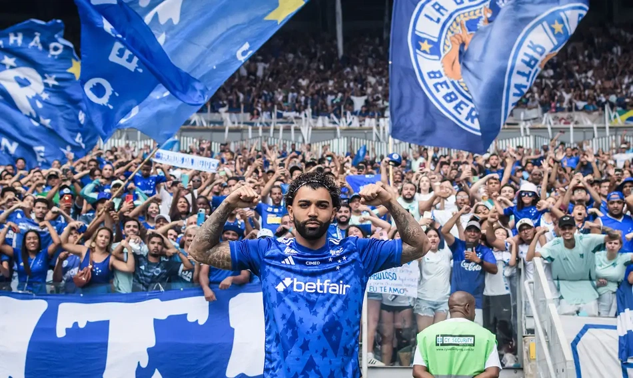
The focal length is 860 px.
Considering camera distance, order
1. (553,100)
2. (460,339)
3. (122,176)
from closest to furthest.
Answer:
(460,339)
(122,176)
(553,100)

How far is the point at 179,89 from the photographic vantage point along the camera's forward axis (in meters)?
9.18

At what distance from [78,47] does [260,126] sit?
1138 cm

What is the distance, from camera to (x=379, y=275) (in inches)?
355

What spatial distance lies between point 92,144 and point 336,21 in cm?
2417

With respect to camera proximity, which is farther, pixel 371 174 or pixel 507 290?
pixel 371 174

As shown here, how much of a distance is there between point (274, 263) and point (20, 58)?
8.53 metres

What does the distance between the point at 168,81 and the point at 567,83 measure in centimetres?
2424

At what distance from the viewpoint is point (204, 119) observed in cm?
2831

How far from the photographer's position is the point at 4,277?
981 centimetres

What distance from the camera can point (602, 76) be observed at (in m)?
31.1

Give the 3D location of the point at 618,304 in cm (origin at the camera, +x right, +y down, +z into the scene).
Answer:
(303, 116, 862)

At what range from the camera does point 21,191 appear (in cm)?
1221

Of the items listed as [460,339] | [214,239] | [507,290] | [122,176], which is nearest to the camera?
[214,239]

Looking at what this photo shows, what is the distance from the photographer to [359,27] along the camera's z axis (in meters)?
37.7

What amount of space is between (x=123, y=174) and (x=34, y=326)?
18.4ft

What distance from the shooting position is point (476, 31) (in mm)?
11289

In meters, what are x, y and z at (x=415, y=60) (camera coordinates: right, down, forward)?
(1.30, -1.68, 11.24)

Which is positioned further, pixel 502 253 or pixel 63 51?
pixel 63 51

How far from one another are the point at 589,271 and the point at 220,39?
4.74 metres

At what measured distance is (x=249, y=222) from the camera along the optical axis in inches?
409

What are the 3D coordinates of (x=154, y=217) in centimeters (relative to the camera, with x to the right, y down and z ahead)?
(-213, 38, 1127)

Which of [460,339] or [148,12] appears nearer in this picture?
[460,339]
